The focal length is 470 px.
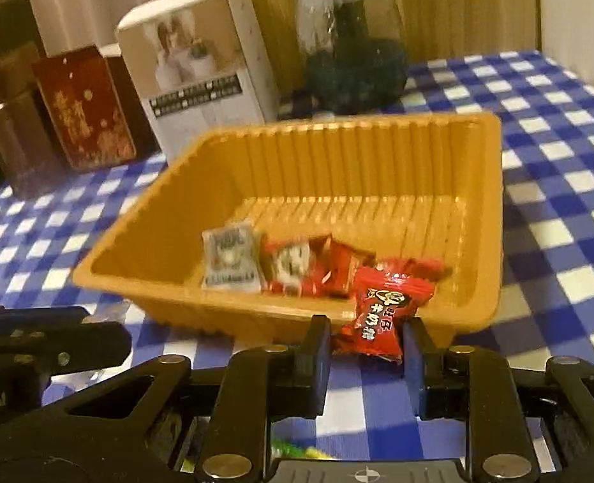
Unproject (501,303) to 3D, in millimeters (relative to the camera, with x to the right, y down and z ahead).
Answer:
(129, 41, 283)

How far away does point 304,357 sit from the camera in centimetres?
10.3

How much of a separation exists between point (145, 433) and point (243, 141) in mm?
388

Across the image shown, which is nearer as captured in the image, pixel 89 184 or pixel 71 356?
pixel 71 356

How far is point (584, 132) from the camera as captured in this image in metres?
0.405

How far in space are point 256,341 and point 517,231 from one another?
0.205 m

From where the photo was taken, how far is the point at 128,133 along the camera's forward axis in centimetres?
57.4

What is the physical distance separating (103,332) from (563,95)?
52.9cm

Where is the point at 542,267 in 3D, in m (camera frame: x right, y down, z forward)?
(0.166, 0.019, 0.295)

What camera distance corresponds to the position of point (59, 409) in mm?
70

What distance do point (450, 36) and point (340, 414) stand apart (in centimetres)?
55.2

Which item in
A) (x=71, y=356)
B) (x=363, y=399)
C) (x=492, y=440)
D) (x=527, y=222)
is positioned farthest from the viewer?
(x=527, y=222)

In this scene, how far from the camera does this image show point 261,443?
0.066 meters

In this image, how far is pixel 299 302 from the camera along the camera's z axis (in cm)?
24.1

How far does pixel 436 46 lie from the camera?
0.613 m

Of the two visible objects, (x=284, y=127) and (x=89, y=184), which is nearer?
(x=284, y=127)

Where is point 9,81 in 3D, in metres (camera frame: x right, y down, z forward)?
(-0.389, -0.200, 0.525)

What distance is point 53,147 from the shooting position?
0.592 meters

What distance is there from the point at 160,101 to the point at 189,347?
0.311 m

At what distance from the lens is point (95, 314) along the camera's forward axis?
0.382 metres

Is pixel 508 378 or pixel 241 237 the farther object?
pixel 241 237

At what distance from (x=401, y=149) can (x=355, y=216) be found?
6.8 cm

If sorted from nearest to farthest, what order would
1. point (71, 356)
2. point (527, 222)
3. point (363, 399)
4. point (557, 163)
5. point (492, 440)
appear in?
1. point (492, 440)
2. point (71, 356)
3. point (363, 399)
4. point (527, 222)
5. point (557, 163)
